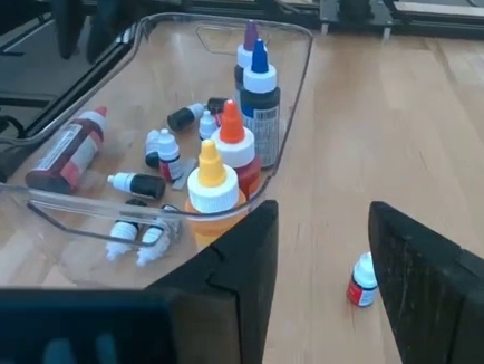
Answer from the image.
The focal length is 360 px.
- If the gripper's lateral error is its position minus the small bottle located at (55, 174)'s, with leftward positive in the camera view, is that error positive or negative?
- negative
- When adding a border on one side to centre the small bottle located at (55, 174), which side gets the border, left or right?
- left
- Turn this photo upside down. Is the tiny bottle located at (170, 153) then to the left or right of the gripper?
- right
